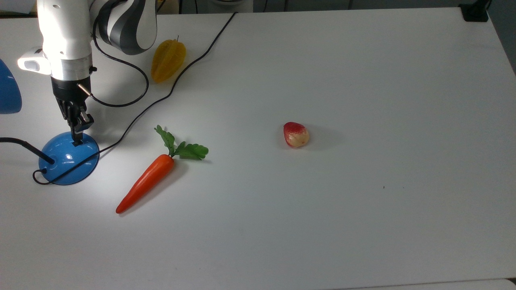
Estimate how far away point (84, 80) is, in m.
0.750
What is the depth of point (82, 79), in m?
0.751
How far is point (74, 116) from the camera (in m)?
0.791
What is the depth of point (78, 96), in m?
0.752
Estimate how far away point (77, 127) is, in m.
0.802
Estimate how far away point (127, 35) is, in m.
0.695
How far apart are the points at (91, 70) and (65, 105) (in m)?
0.114
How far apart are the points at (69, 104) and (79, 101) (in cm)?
4.6
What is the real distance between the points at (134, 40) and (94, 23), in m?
0.087
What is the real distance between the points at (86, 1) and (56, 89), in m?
0.195
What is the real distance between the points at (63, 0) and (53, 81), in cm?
17.8
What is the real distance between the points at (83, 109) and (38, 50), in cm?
14.0
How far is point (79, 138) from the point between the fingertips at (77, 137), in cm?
1.5
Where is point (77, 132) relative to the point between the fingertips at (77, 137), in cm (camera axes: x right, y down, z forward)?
1.3, -1.3, -2.7
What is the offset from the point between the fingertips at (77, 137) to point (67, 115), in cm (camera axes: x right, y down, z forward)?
0.3, -4.9, -5.1
